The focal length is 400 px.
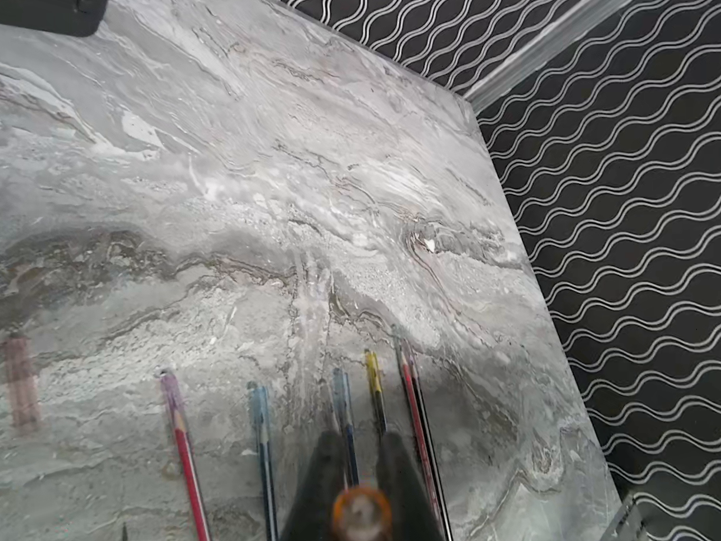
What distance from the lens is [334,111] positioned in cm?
47.9

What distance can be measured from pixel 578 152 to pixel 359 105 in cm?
43.4

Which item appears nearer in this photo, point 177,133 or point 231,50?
point 177,133

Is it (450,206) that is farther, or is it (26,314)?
(450,206)

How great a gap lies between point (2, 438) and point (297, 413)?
17.3 cm

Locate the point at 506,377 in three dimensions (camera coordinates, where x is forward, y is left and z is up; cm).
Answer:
(53.5, -19.4, -13.0)

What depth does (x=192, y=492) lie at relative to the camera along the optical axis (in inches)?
9.91

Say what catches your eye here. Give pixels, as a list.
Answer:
- clear protective cover [361, 512]

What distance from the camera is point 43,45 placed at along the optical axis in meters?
0.274

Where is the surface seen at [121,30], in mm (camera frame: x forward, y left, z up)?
(318, 200, 189)

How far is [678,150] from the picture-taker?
0.588 m

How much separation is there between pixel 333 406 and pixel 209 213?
0.591 ft

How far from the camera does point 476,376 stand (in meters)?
0.492

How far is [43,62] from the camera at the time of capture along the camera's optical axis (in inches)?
10.65

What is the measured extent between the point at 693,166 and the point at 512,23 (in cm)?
36.1

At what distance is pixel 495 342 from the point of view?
1.790ft

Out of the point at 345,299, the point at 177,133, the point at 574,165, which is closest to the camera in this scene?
the point at 177,133

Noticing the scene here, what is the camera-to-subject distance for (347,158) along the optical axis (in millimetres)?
464
